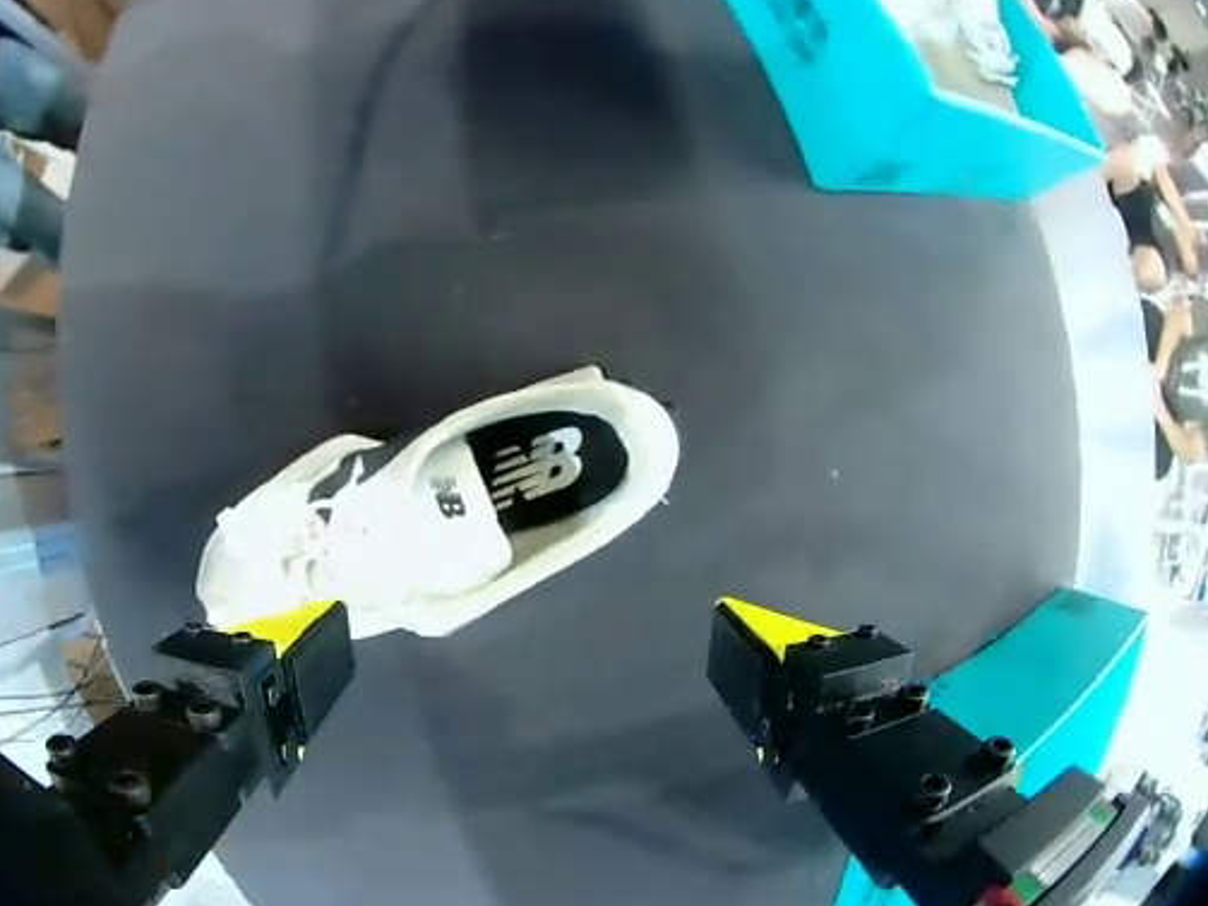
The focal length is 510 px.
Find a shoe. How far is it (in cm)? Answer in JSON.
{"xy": [426, 529], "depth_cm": 20.6}
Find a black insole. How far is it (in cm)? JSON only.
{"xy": [548, 467], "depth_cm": 25.5}
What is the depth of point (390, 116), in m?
0.299
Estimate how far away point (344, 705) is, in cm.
29.6
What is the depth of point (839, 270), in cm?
29.6
